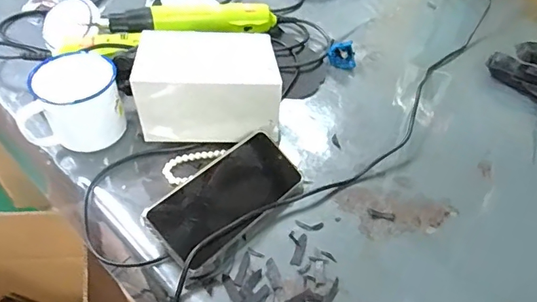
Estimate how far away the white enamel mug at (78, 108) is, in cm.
51.2
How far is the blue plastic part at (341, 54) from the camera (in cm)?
64.8
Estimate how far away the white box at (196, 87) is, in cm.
53.6
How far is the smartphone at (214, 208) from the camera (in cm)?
47.2
